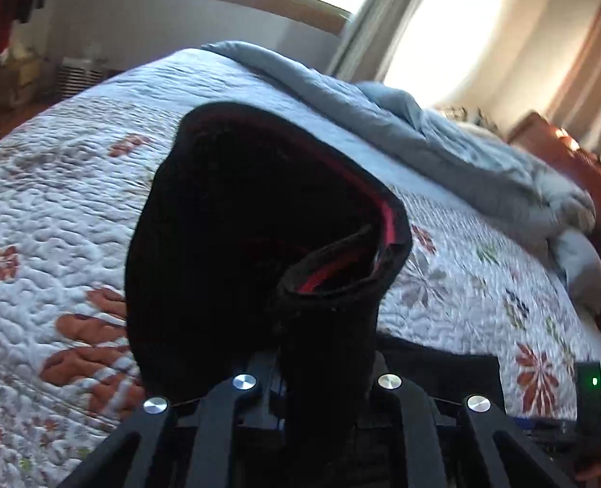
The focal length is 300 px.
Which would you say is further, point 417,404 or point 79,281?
point 79,281

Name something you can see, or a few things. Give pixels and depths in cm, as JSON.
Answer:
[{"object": "rumpled grey blanket", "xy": [436, 150], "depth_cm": 92.7}]

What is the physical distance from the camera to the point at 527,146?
135.0 cm

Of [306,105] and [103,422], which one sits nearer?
[103,422]

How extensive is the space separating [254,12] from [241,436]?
2.12 m

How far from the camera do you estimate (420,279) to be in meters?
0.45

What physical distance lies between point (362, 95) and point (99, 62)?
180.8cm

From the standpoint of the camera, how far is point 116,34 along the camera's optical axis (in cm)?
134.0

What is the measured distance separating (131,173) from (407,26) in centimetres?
188.9

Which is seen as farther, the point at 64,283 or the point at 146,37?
the point at 146,37

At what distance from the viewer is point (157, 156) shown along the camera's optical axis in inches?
16.94

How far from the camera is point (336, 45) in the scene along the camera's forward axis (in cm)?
164.1

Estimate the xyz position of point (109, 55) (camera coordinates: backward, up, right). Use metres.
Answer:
(-1.421, 1.328, -1.362)

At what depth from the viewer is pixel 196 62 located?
98.5 cm

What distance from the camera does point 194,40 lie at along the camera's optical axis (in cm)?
152.1

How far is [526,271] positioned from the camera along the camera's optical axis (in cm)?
66.7

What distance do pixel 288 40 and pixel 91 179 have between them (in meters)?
1.81

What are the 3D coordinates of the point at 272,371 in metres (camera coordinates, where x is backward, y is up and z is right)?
(-0.083, -0.039, -0.009)
